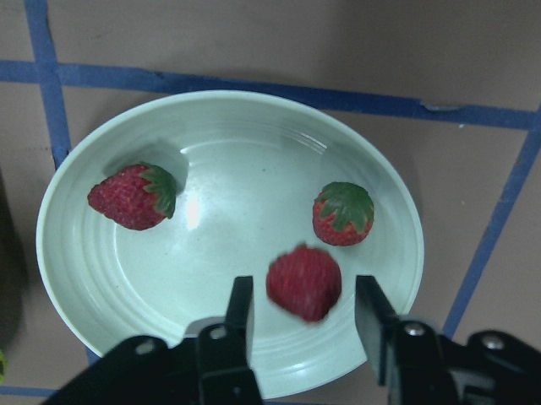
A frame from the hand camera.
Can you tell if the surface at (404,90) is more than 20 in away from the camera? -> Nope
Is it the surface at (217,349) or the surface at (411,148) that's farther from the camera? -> The surface at (411,148)
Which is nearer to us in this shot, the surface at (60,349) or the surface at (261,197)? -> The surface at (261,197)
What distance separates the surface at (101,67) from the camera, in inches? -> Approx. 7.0 in
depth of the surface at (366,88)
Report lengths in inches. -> Approx. 7.3 in
